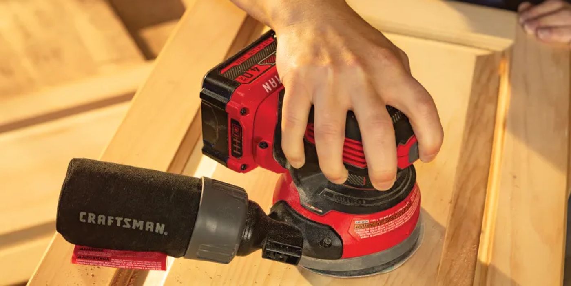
**Question:** Along its longest axis, how long is the caution label on wood at (119, 258) (cm)? Leave out the unit.
**Answer:** 7.4

**Question:** How far do you reckon the caution label on wood at (119, 258) is from the orbital sander at (228, 211) (cm)? Leave out the unit.
**Answer:** 9.4

**Question:** Tell me how long the orbital sander at (228, 211) is, end to end. (in cm) Leave out the unit.
**Answer:** 29.7

